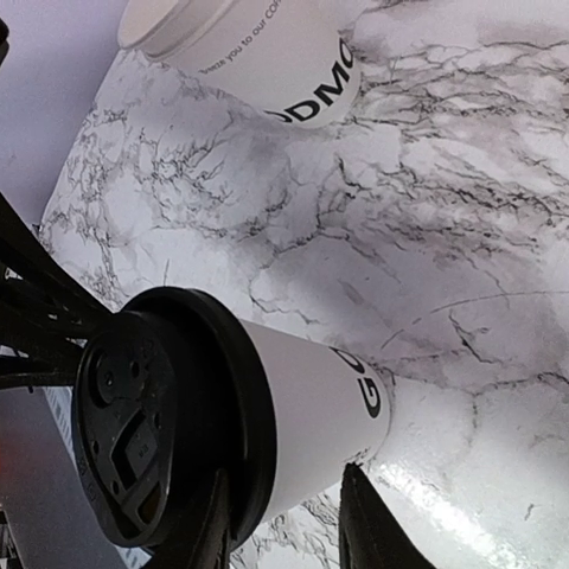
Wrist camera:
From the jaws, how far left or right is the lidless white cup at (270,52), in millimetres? left by 5
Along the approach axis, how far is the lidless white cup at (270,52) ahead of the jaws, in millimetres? 144
